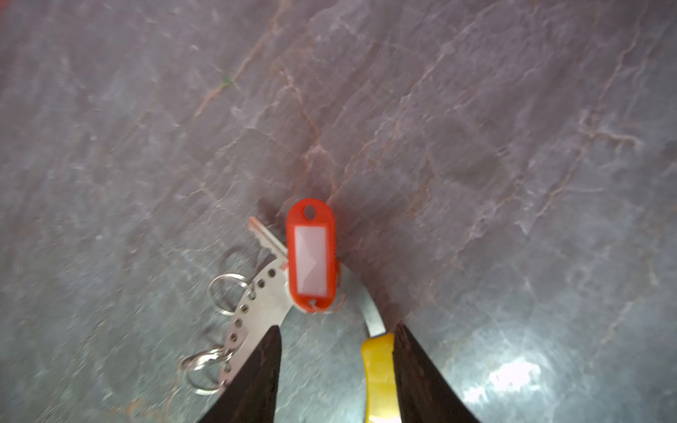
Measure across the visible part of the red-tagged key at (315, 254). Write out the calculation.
Physical span ≈ 2.1 cm
Edge pixels: (288, 256), (335, 254)
Apparent span = √((335 − 288)² + (256 − 254)²) = 47 px
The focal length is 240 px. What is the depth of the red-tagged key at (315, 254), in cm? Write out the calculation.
Distance from the camera = focal length × physical span ÷ apparent span = 240 × 2.1 ÷ 47 = 10.7 cm
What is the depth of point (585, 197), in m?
0.093
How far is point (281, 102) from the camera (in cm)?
12.7
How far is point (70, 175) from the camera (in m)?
0.164
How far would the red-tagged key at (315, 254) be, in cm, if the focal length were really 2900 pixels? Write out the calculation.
Distance from the camera = focal length × physical span ÷ apparent span = 2900 × 2.1 ÷ 47 = 129.6 cm
